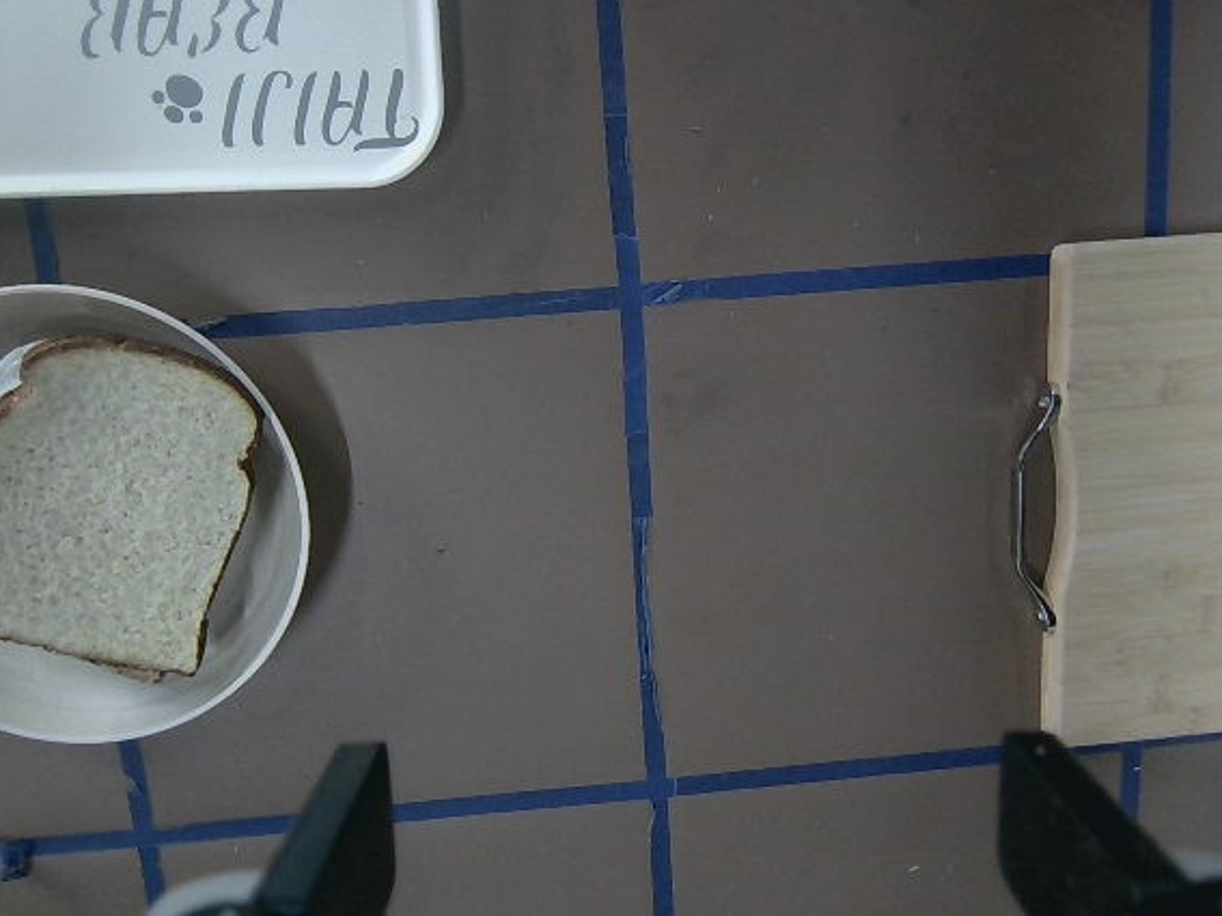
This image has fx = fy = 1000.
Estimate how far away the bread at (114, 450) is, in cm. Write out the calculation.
Physical size ≈ 13.4 cm
Endpoints: (54, 650), (147, 343)
Size in pixels = √((147 - 54)² + (650 - 343)²) = 321 px
Depth = focal length × physical size / size in pixels = 1000 × 13.4 / 321 = 41.7 cm
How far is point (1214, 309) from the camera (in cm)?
43.7
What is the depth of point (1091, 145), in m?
0.437
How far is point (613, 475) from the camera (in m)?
0.452
